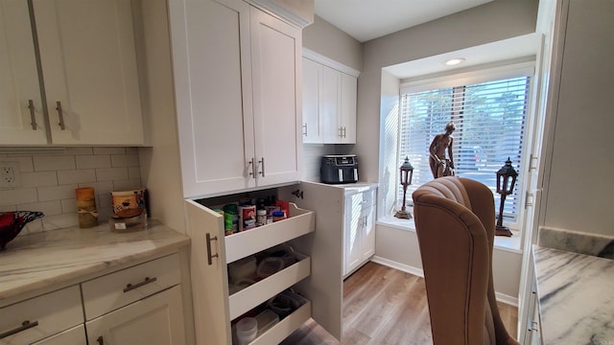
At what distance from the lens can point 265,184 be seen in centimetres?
144

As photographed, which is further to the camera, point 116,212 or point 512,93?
point 512,93

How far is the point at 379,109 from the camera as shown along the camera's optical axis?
8.52ft

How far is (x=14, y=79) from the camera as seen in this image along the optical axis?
0.96 m

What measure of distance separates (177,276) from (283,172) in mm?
790

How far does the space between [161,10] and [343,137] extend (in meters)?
1.90

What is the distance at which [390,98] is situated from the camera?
2768 mm

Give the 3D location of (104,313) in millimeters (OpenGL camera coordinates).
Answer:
(-811, -565, -960)

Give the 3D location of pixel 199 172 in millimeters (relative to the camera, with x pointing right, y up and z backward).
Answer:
(-521, -2, -1159)

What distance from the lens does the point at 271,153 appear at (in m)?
1.46

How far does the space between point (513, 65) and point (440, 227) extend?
2.51 meters

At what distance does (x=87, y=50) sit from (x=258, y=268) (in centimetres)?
143

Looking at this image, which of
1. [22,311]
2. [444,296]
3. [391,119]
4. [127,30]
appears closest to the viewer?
[444,296]

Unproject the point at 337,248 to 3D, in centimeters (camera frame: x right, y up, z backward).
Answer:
(18, -46, -146)

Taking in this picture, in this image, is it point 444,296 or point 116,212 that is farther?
point 116,212

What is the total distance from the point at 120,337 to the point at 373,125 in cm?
256

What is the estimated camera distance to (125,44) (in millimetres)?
1215

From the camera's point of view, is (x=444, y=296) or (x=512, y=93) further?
(x=512, y=93)

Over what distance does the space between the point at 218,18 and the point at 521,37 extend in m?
2.21

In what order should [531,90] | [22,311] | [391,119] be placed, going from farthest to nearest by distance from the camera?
[391,119] > [531,90] > [22,311]

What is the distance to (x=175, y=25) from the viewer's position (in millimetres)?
1045

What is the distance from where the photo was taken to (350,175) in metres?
2.61

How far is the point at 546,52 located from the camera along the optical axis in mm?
1337
